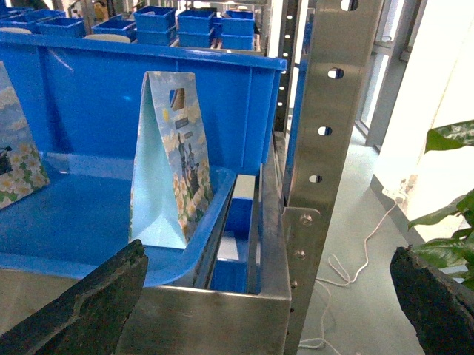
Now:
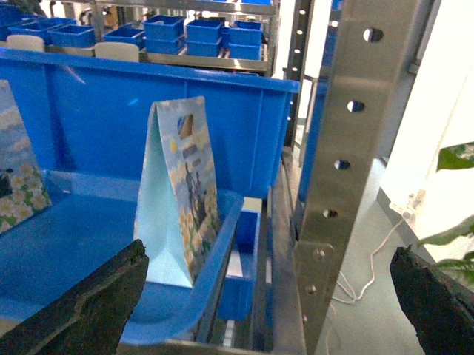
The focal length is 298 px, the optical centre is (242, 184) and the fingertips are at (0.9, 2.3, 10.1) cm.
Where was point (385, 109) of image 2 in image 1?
[363, 75]
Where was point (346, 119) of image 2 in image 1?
[326, 86]
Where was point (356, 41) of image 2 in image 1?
[333, 9]
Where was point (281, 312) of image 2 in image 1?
[270, 262]
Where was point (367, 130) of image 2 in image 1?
[347, 97]
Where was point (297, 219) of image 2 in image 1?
[285, 188]
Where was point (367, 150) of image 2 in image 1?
[347, 116]
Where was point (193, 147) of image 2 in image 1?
[185, 119]
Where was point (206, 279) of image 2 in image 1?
[198, 240]
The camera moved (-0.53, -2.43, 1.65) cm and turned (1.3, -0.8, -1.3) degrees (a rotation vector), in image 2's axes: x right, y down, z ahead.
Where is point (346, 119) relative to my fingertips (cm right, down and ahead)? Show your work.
In image 1: (326, 86)
Lens distortion: small
With the camera's turn undone = (326, 86) rotated by (-1.3, 0.8, 1.3) degrees = (332, 95)
Shift in y = 95 - 119 = -24 px
Pixels from centre = 95 - 184 = -89 px
Depth = (focal length · move down - pixels from centre · move ahead) / shift = (298 · (-2.43) - (-89) · 1.65) / (-24) = (-724.14 - (-146.85)) / (-24) = -577.29 / (-24) = 24.1 cm
Right of the camera = (x - centre x) · depth / focal length = (346 - 242) · 24.1 / 298 = 8.4 cm
Down from the camera = (y - centre y) · depth / focal length = (119 - 184) · 24.1 / 298 = -5.3 cm
From the fingertips = (right, down, depth) - fingertips = (8.4, -5.3, 24.1) - (0.9, 2.3, 10.1) = (7.5, -7.6, 14.0) cm
Is that point where the fingertips would close? no
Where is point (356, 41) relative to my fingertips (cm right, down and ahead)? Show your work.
In image 1: (333, 9)
Lens distortion: small
With the camera's turn undone = (333, 9) rotated by (-1.3, 0.8, 1.3) degrees = (340, 19)
Shift in y = 19 - 41 = -22 px
Pixels from centre = 19 - 184 = -165 px
Depth = (focal length · move down - pixels from centre · move ahead) / shift = (298 · (-2.43) - (-165) · 1.65) / (-22) = (-724.14 - (-272.25)) / (-22) = -451.89 / (-22) = 20.5 cm
Right of the camera ≈ 7.9 cm
Down from the camera ≈ -10.0 cm
From the fingertips = (right, down, depth) - fingertips = (7.9, -10.0, 20.5) - (0.9, 2.3, 10.1) = (7.0, -12.3, 10.4) cm
Is that point where the fingertips would close? no
